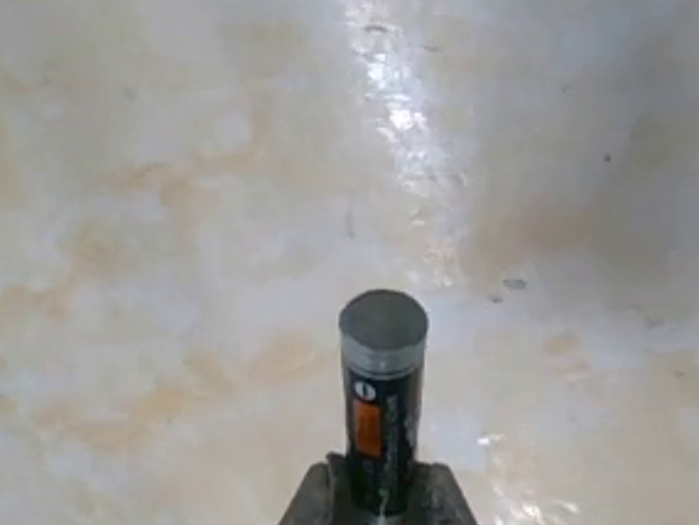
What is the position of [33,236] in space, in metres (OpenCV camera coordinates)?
(-0.060, -0.005, 0.207)

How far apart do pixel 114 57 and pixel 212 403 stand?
0.232 ft

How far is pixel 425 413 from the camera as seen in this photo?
0.621 ft

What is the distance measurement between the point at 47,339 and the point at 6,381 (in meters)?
0.022

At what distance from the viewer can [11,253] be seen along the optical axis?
0.213 metres

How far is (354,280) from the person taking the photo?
0.592 feet

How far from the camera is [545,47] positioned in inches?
5.72

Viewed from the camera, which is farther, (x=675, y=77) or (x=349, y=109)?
(x=349, y=109)

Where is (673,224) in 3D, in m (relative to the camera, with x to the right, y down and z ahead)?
(0.047, -0.005, 0.150)

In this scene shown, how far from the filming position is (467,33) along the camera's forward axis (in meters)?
0.149

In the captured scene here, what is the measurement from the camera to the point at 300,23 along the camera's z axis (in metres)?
0.159

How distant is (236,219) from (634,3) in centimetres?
7.8

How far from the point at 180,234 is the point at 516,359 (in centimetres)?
6.4

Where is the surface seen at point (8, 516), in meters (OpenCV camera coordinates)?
(-0.085, 0.064, 0.266)

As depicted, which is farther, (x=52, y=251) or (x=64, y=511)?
(x=64, y=511)

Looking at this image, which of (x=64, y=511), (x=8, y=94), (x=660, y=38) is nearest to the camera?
(x=660, y=38)

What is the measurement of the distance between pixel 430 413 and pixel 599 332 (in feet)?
0.124

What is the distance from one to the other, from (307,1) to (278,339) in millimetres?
65

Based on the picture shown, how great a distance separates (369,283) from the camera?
0.179 metres

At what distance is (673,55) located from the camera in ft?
0.454

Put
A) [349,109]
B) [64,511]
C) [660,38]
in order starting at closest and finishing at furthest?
[660,38], [349,109], [64,511]

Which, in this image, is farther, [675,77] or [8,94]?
[8,94]

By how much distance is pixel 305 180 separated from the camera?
174 mm
